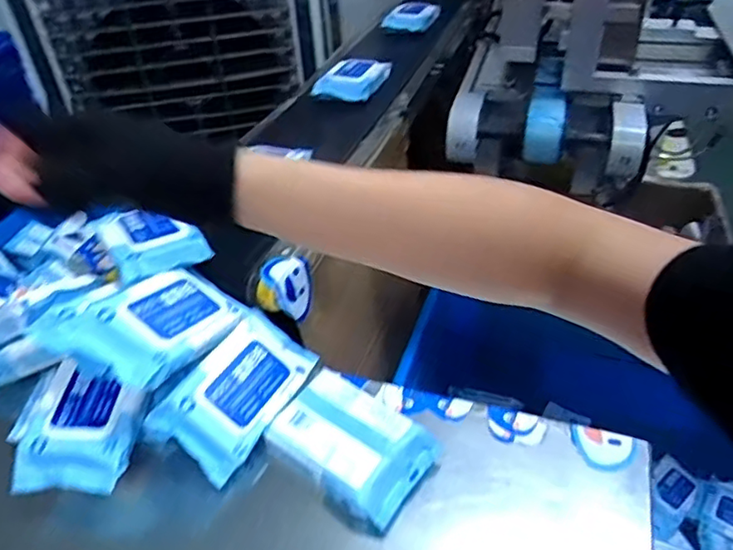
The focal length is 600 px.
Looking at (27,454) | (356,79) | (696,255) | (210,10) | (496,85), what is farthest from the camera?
(210,10)

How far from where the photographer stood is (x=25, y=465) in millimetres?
586

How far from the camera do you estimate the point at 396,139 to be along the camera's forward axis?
4.048 ft

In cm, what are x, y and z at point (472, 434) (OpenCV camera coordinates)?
(11.5, 17.4, 65.2)

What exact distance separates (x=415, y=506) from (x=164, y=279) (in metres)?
0.369

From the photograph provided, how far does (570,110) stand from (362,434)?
575 millimetres

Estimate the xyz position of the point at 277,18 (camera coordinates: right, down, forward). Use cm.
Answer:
(-22.2, -64.2, 150.5)

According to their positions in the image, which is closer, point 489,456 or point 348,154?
point 489,456

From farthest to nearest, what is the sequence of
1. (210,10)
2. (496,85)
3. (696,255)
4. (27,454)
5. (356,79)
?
(210,10), (356,79), (496,85), (27,454), (696,255)

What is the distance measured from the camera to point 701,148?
1439 millimetres

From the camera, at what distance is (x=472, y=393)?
151.3cm

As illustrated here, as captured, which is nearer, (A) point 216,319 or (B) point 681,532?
(A) point 216,319

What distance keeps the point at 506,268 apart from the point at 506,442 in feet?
1.122

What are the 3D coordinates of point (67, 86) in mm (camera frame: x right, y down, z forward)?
(-760, -479, 1528)

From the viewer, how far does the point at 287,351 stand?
2.341 ft

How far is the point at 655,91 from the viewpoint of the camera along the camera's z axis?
2.780 ft

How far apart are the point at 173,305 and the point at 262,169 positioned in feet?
1.143

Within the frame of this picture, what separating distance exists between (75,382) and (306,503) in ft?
0.897

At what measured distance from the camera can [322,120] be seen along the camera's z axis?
122.0 cm

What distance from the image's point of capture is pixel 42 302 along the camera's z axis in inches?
27.48

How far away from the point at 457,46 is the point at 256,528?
1.764 m

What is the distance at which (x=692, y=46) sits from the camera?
3.160 feet

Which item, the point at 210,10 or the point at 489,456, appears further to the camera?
the point at 210,10
